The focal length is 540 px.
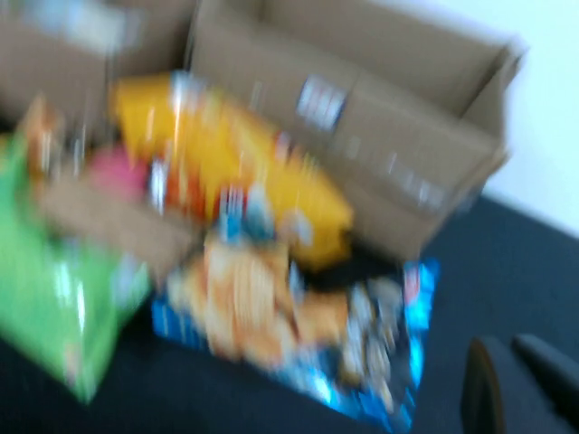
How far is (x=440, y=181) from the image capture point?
43.5cm

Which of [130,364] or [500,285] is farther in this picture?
[500,285]

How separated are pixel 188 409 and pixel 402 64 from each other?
0.392m

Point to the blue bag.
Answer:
(298, 335)

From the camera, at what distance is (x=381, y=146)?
1.442 ft

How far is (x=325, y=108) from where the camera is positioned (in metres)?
0.436

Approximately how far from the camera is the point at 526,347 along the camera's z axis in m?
0.107

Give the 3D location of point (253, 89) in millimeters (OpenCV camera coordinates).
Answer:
(-24, -112, 456)

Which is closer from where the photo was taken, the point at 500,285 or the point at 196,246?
the point at 196,246

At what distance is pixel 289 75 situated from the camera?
432 mm

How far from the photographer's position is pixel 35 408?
0.355 meters

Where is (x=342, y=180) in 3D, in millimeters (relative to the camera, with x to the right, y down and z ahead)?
(54, -38, 486)

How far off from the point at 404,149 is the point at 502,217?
25.1cm

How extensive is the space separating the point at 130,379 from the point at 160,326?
42mm

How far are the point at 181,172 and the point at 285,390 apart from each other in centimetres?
19.0

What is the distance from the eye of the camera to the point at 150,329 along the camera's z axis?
408 mm

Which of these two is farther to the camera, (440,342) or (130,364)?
(440,342)

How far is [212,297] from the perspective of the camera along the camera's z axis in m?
0.397
